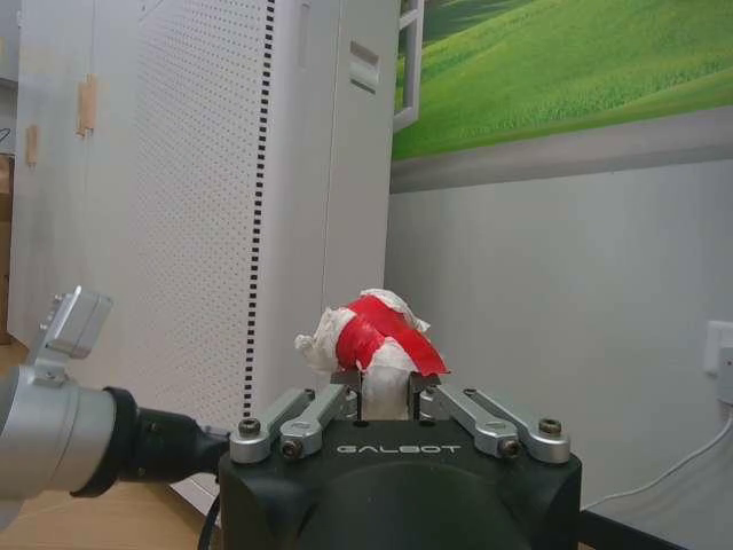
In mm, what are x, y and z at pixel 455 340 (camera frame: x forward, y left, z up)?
(1046, -216, -145)

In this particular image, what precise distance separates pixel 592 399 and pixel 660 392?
0.112 m

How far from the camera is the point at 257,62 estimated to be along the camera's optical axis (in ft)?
2.257

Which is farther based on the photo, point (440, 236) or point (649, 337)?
point (440, 236)

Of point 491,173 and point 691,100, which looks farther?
point 491,173

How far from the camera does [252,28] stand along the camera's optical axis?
69.9 centimetres

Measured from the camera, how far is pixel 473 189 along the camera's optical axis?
1021 mm

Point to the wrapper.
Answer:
(372, 332)

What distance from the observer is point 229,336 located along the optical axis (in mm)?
718

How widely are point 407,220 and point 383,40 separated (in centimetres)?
43.8

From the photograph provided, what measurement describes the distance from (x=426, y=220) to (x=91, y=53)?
117.8 centimetres

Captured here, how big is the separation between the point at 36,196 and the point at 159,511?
158.5 cm

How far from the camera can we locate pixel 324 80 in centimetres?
73.6

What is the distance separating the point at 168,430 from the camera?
306 mm

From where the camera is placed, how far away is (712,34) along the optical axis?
2.383ft

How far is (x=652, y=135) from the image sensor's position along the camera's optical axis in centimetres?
77.9

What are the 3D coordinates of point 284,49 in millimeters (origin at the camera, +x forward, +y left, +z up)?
(676, 117, 345)
